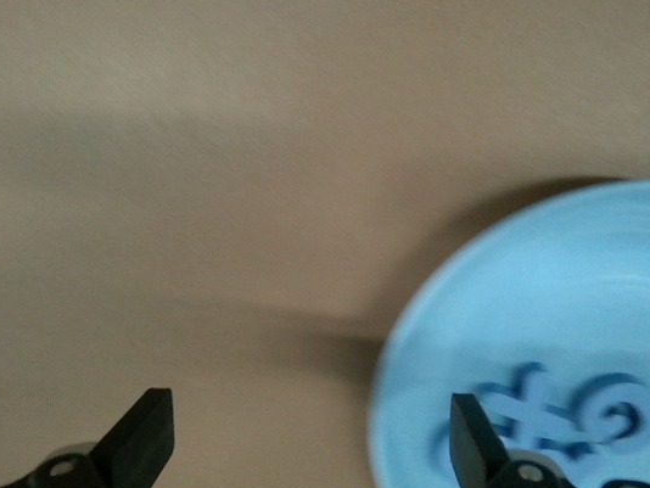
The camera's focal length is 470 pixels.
**Locate the blue plate and estimate the distance from the camera (centimetres).**
(632, 292), 18.2 cm

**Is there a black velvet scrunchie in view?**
No.

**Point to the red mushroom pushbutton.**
Red mushroom pushbutton not visible.

